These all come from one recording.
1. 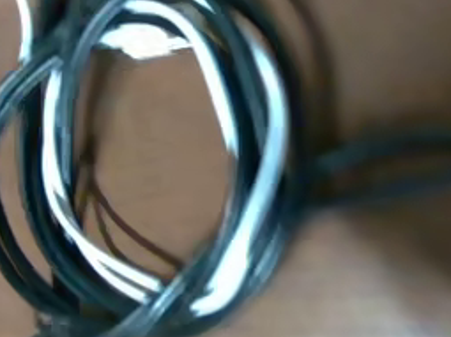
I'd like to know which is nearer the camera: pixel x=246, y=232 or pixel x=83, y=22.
Pixel x=246, y=232

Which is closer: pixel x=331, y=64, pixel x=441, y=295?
Pixel x=441, y=295

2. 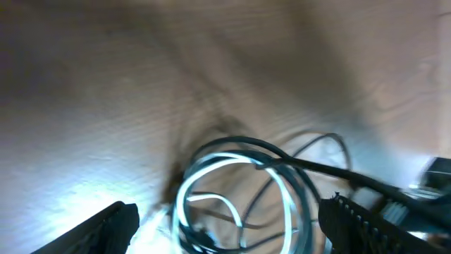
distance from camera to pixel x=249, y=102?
0.247 metres

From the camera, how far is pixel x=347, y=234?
0.080 metres

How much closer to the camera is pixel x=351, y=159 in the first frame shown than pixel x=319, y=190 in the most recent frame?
0.188 metres

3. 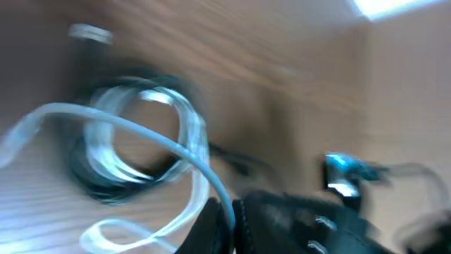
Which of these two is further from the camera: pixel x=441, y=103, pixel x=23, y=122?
Pixel x=441, y=103

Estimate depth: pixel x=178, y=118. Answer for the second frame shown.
0.202 metres

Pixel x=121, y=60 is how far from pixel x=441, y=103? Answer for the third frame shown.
0.821 metres

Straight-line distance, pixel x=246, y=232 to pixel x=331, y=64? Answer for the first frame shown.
0.052 metres

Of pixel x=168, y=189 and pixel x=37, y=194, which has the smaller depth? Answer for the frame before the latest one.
Pixel x=37, y=194

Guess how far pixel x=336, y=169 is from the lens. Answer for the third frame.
0.248 metres

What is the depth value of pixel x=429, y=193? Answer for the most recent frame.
0.646 metres

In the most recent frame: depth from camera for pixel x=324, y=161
0.271 metres

